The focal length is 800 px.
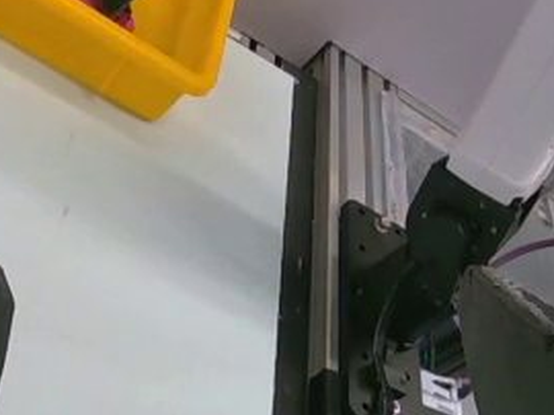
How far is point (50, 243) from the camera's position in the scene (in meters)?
0.475

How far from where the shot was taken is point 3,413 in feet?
1.311

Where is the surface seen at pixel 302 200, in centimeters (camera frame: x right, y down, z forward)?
(2.0, -0.6, 66.0)

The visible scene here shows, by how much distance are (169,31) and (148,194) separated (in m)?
0.180

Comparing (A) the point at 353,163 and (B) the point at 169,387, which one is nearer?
(B) the point at 169,387

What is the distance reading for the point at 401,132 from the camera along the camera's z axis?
2.636 feet

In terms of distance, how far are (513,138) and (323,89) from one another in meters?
0.313

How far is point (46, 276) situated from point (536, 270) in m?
0.534

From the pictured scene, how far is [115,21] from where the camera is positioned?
0.582 m

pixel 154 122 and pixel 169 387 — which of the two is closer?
pixel 169 387

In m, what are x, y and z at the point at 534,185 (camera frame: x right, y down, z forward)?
(0.158, -0.014, 0.499)

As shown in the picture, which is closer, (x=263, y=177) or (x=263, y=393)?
(x=263, y=393)

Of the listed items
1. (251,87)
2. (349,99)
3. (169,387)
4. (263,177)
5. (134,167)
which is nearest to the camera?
(169,387)

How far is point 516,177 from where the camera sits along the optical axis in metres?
0.495

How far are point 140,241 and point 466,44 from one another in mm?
447

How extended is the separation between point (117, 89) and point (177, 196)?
8.7cm

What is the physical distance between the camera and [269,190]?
635 millimetres

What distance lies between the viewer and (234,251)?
1.872ft

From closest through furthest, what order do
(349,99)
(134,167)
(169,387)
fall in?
(169,387) < (134,167) < (349,99)

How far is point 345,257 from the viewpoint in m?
0.622

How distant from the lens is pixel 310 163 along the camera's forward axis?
0.706 metres

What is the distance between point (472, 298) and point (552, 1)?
1.169 feet

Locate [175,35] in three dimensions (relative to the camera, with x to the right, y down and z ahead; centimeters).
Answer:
(-8.5, -14.2, 66.1)
